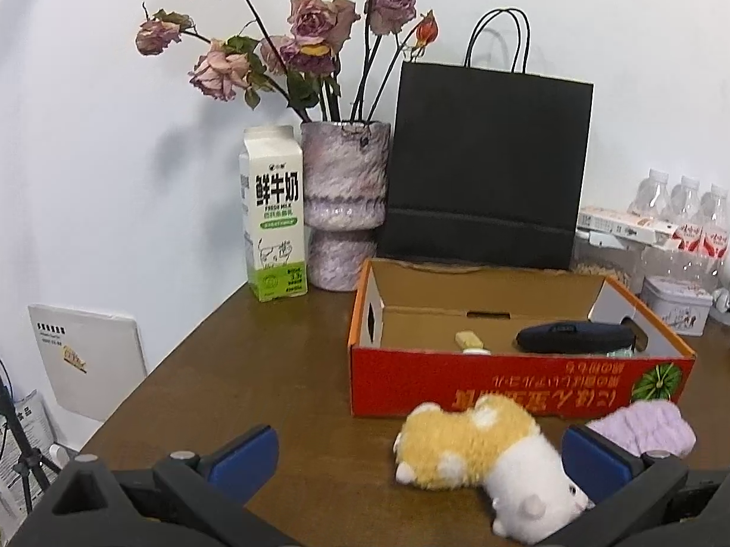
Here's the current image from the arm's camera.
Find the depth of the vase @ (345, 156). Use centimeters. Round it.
~54 centimeters.
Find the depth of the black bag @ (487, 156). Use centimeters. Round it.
~54 centimeters.
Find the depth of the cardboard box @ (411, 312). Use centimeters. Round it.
~58 centimeters.
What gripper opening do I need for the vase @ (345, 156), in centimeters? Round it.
~11 centimeters.
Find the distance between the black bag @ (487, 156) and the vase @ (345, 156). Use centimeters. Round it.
~18 centimeters.
